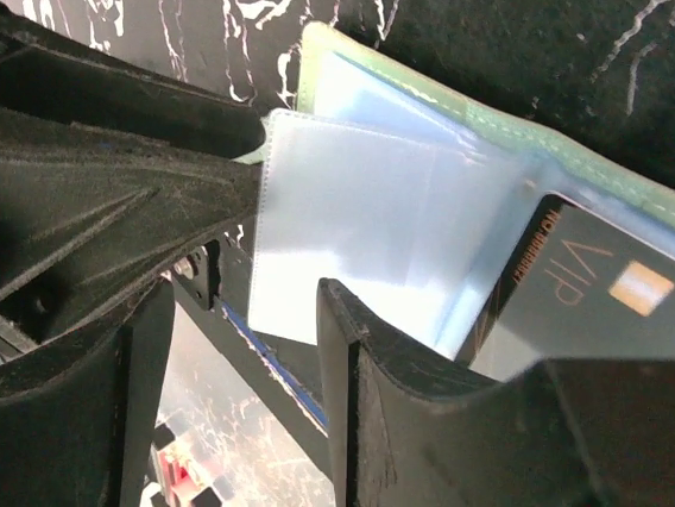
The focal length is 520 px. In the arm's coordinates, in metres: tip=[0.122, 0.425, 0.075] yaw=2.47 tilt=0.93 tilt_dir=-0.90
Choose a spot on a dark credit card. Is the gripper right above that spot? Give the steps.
Dark credit card: at (594, 298)
Spot straight below the gripper: (302, 254)
Offset right in the picture: about 0.070 m
Offset up in the picture: about 0.021 m (measured parallel to the ground, though from here the point appears below the landing spot)
Picture right, in the arm's axes = (cos(yaw), sin(yaw)) = (cos(2.47), sin(2.47)) = (-0.783, 0.622)
Picture up, in the arm's axes = (-sin(yaw), cos(yaw)) = (-0.622, -0.783)
Move = offset right * picture right + offset up * picture up = 0.070 * (-0.783, 0.622) + 0.021 * (-0.622, -0.783) = (-0.068, 0.027) m
Goal = tip + move = (0.122, 0.425) + (-0.068, 0.027) = (0.054, 0.452) m
Distance to move = sqrt((-0.068)^2 + 0.027^2) = 0.073 m
Lined up (within 0.02 m)? 0.073 >= 0.02, so no
